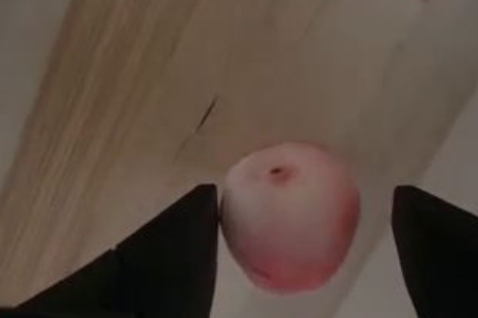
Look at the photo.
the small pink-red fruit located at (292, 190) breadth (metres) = 0.027
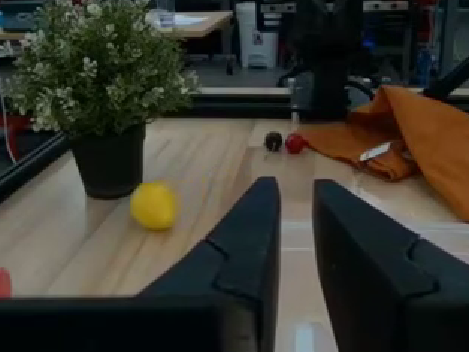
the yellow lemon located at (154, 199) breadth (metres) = 0.046
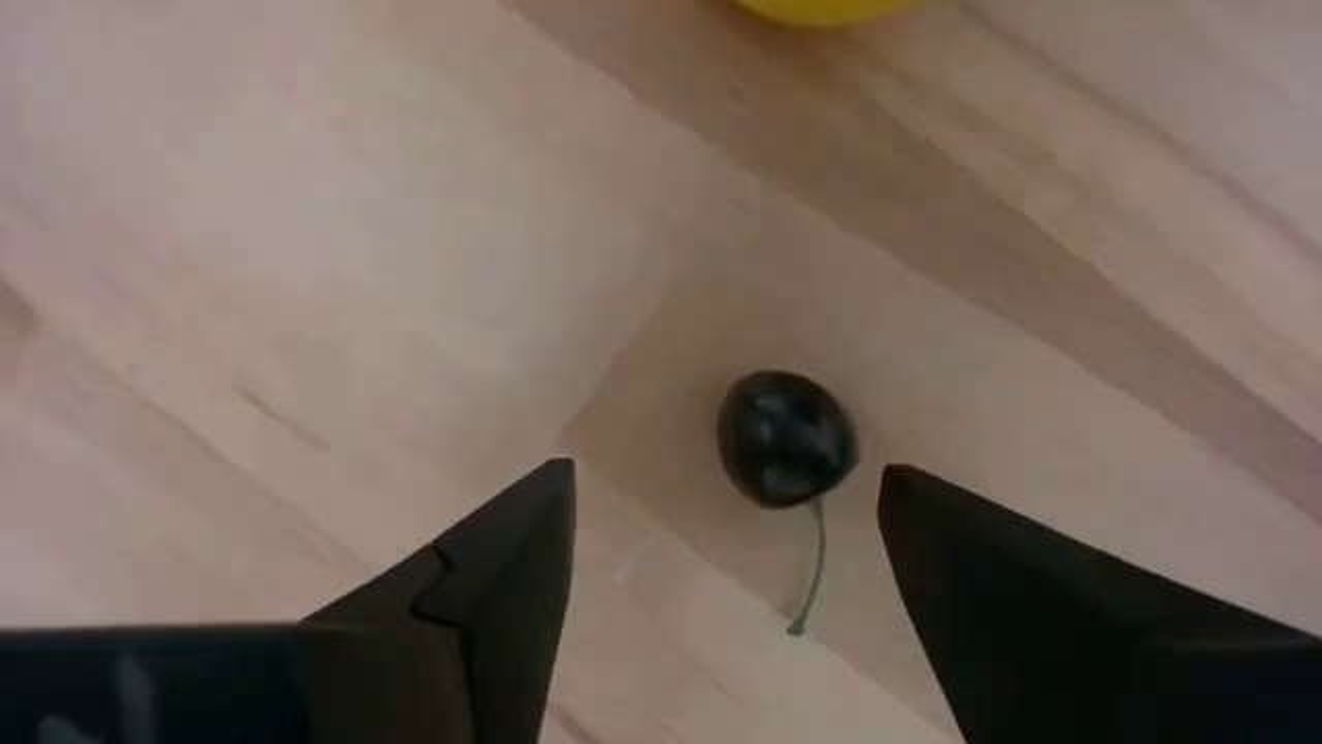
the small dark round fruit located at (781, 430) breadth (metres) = 0.026
